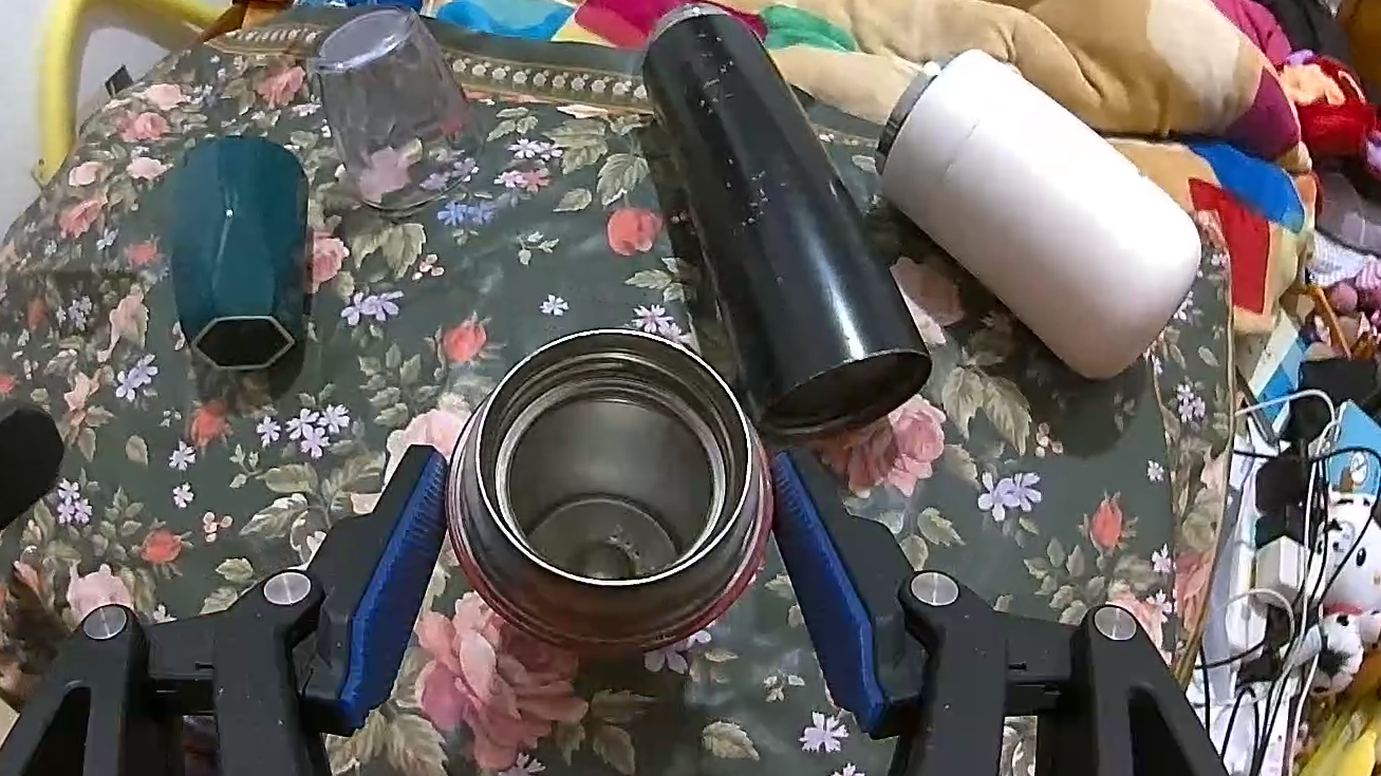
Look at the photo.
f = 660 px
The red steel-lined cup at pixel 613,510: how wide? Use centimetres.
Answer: I'd estimate 5.3cm.
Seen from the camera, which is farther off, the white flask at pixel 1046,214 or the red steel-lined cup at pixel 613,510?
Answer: Farther: the white flask
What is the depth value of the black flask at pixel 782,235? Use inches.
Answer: Around 8.1in.
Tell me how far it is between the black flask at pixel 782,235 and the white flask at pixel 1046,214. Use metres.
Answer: Approximately 0.103m.
